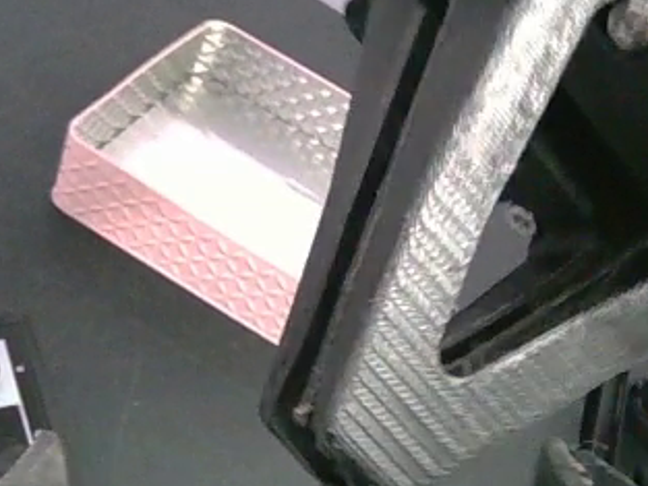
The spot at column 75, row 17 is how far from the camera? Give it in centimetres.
55.2 cm
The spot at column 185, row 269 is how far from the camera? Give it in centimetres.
42.3 cm
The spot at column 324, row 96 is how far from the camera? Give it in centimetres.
53.5 cm
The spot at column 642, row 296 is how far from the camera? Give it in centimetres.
10.1 cm
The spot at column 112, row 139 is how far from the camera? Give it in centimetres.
47.7 cm
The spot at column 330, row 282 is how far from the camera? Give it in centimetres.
10.4 cm
